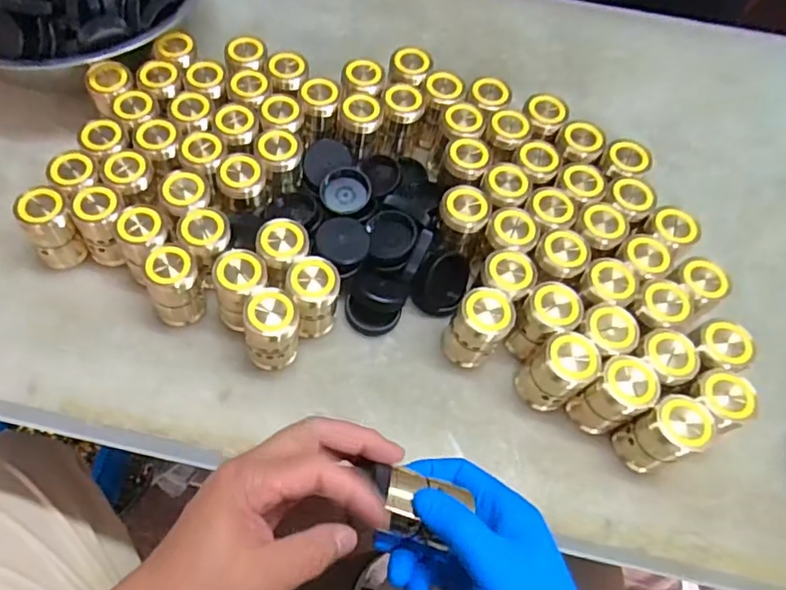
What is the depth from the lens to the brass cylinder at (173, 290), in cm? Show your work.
Edge pixels: (173, 245), (173, 326)
True size across the view ≈ 6.1 cm
Size in the image = 326 − 245 = 81 px
Focal length ≈ 580 px
Distance = focal length × true size / size in the image = 580 × 6.1 / 81 = 43.7 cm
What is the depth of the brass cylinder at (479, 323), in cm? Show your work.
Edge pixels: (503, 292), (451, 362)
True size across the view ≈ 6.5 cm
Size in the image = √((503 − 451)² + (362 − 292)²) = 87 px
Distance = focal length × true size / size in the image = 580 × 6.5 / 87 = 43.3 cm
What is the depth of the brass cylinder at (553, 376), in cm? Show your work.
Edge pixels: (525, 403), (592, 341)
True size across the view ≈ 6.5 cm
Size in the image = √((592 − 525)² + (403 − 341)²) = 91 px
Distance = focal length × true size / size in the image = 580 × 6.5 / 91 = 41.4 cm
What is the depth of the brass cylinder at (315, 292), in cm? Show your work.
Edge pixels: (311, 256), (311, 338)
True size across the view ≈ 6.3 cm
Size in the image = 338 − 256 = 82 px
Distance = focal length × true size / size in the image = 580 × 6.3 / 82 = 44.6 cm
